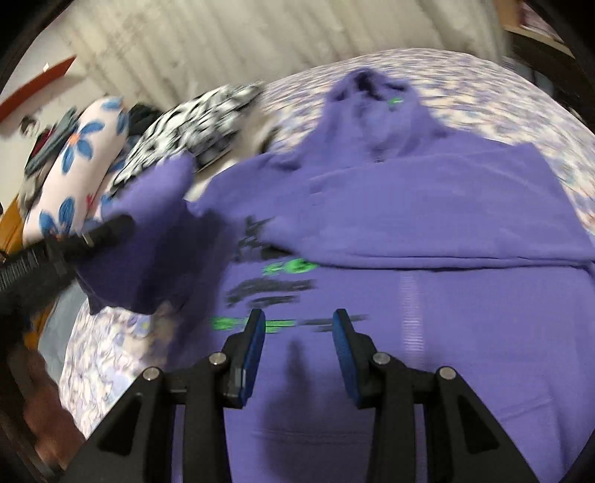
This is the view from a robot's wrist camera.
Estimate the distance from the camera to the spot at pixel (163, 116). (in inches) Digits only.
15.3
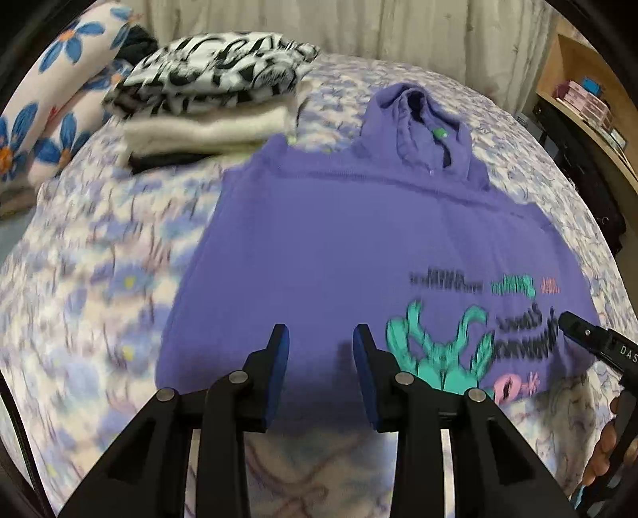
Estimate the distance from the camera to the spot at pixel (136, 275). (in inches) Digits only.
7.2
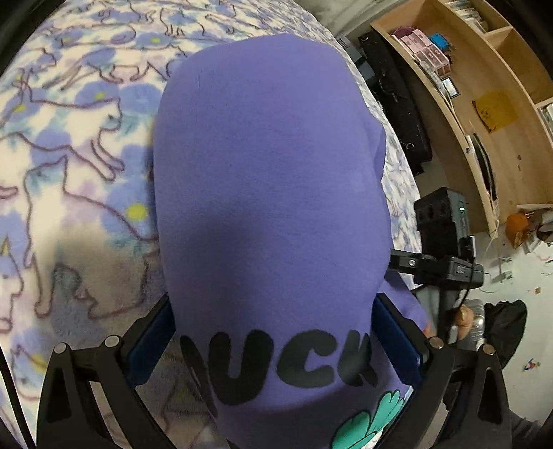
Estimate the distance from the camera to the spot at pixel (423, 147). (in inches) Digits only.
30.0
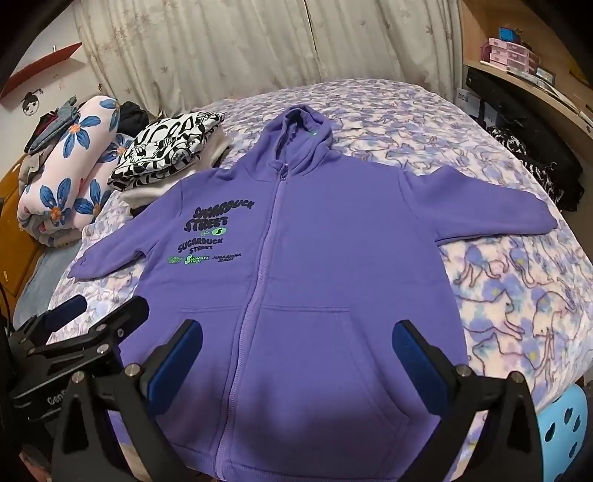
Estimate the distance from the camera to the spot at pixel (433, 157). (in inches) Digits only.
17.3
